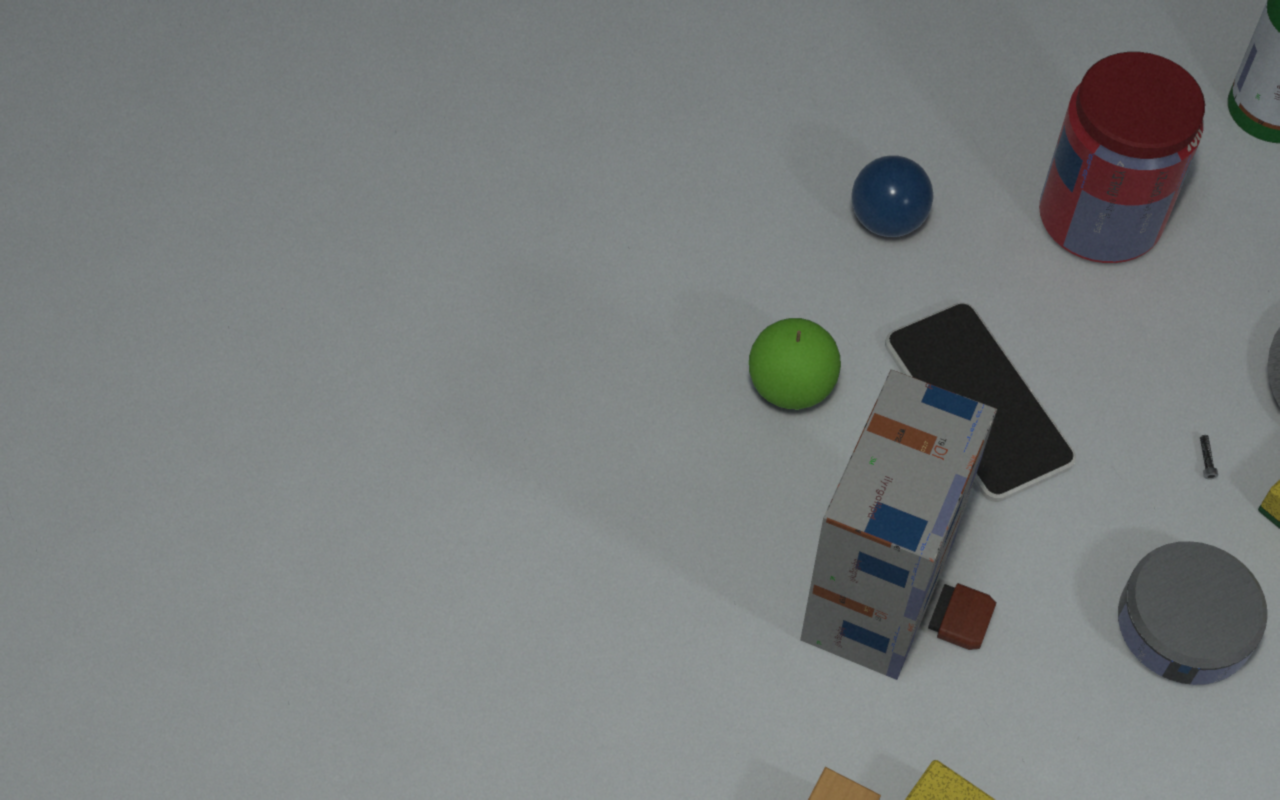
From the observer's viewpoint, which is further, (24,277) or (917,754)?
(24,277)

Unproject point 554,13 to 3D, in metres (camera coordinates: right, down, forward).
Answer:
(-0.065, -0.295, 1.440)

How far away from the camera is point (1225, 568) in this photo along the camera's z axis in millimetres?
1161

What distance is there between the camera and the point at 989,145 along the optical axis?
1.375 meters

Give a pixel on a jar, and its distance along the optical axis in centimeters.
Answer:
(1122, 156), 122.4 centimeters

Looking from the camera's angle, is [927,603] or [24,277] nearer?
[927,603]

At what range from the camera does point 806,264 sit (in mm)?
1320

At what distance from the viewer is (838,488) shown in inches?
40.92

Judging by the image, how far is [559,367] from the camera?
127.6cm

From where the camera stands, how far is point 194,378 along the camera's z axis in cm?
127.0

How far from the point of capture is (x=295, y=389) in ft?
4.154

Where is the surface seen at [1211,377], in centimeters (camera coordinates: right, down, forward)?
(38.6, -1.5, 127.3)

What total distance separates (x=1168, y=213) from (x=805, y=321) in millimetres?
271

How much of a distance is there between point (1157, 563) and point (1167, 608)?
3.0 centimetres

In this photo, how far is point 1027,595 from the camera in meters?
1.190

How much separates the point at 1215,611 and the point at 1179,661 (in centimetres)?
4.1

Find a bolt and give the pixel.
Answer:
(1208, 458)

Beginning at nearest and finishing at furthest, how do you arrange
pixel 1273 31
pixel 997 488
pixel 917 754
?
pixel 917 754
pixel 997 488
pixel 1273 31

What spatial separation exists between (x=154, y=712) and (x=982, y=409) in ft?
1.736
